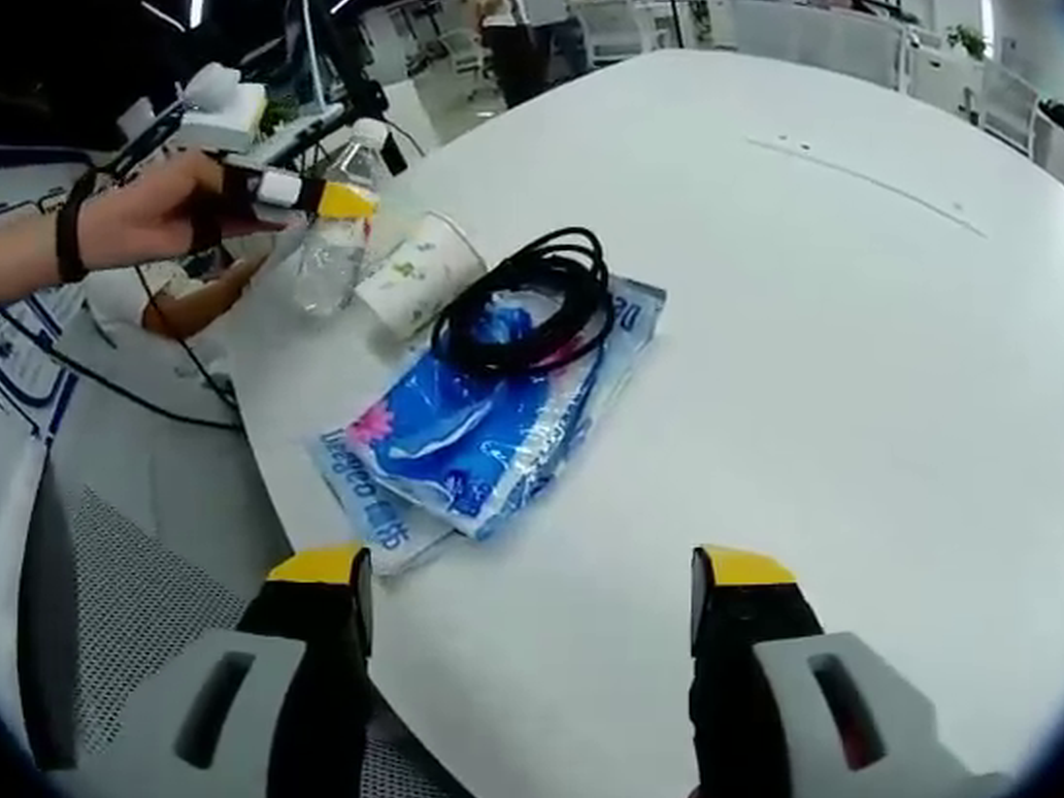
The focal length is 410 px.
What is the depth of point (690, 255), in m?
0.27
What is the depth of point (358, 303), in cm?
35.5
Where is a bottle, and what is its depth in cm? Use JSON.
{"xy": [334, 245], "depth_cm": 29.7}
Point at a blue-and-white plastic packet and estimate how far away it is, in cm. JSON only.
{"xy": [451, 453], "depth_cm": 19.8}
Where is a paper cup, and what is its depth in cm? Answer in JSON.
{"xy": [433, 265], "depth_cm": 26.9}
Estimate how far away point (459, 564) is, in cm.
18.2
